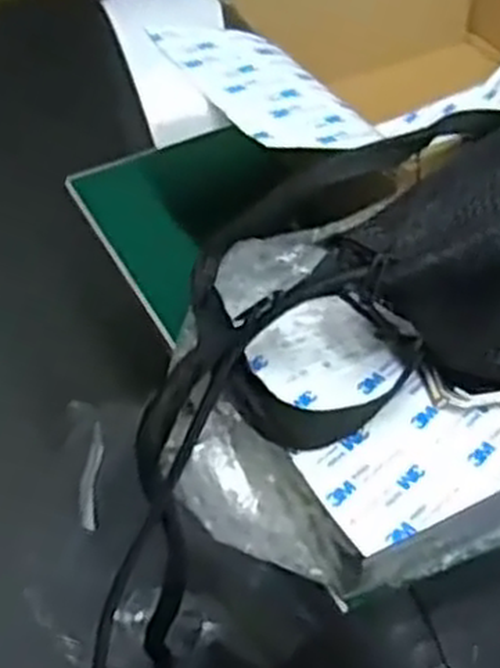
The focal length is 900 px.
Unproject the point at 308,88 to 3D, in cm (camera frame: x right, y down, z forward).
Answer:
(3.0, -12.3, 44.3)

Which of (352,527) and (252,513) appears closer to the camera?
(352,527)

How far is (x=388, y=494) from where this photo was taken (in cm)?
34.0

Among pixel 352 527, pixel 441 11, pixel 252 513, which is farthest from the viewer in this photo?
pixel 441 11

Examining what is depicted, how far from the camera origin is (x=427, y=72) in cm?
62.4

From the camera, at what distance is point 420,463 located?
13.75 inches

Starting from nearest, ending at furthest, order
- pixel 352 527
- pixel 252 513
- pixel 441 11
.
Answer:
1. pixel 352 527
2. pixel 252 513
3. pixel 441 11

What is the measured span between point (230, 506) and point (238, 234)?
129 mm

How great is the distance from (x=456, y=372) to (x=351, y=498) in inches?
2.84

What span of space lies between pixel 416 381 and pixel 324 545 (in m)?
0.077

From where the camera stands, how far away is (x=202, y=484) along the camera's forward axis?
0.377 meters

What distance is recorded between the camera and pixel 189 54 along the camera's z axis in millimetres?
436

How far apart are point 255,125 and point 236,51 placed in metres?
0.080

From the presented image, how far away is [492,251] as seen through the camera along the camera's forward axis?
1.073ft

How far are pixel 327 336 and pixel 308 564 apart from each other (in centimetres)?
9.8

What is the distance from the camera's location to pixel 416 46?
62.8 cm

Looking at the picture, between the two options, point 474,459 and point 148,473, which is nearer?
point 474,459

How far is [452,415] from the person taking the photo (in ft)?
1.189

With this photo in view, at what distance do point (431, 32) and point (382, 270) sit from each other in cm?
35.5

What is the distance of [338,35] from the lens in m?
0.594

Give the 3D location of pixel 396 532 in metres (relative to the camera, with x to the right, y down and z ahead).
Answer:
(0.054, 0.072, 0.327)

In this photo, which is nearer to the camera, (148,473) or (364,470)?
(364,470)

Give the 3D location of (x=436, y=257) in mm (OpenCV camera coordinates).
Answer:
(71, -29, 334)
